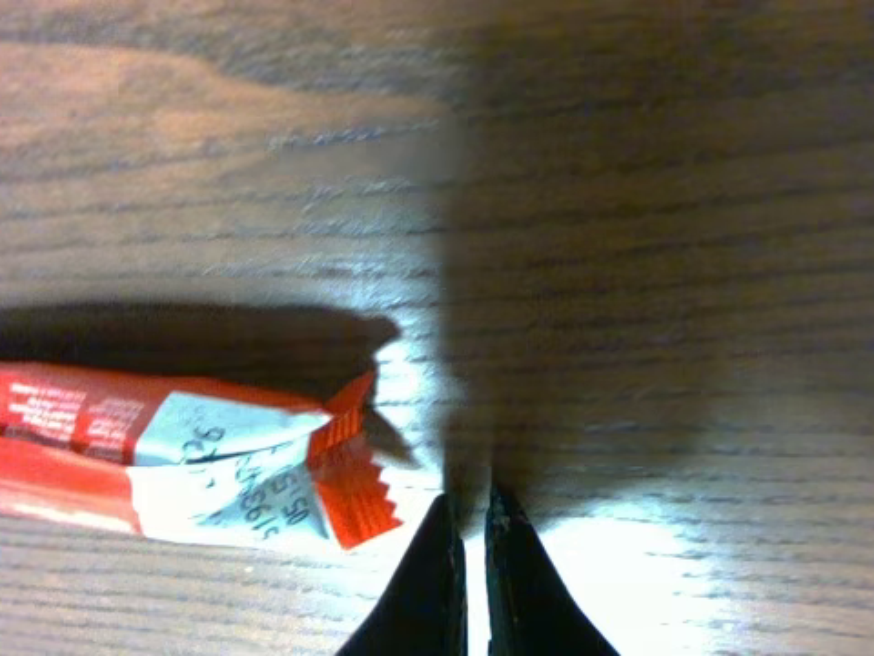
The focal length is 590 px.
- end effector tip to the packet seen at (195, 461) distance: 0.04 metres
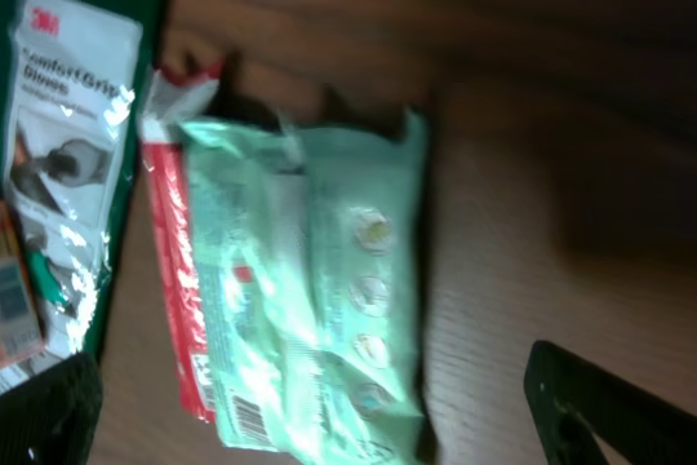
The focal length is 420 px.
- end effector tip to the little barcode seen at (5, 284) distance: 0.16 metres
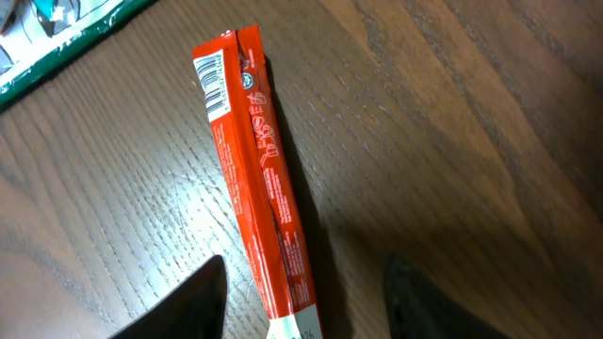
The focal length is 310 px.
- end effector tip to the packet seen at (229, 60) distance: 0.09 metres
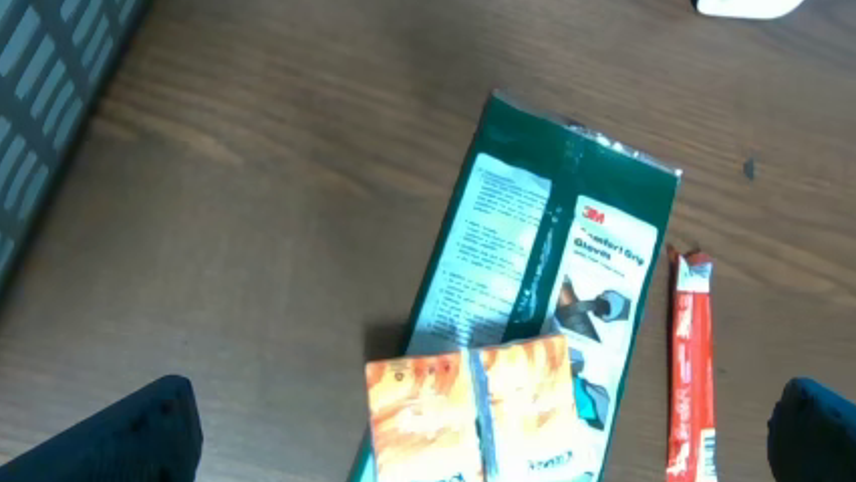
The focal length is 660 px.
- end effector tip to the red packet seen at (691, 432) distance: 0.35 metres
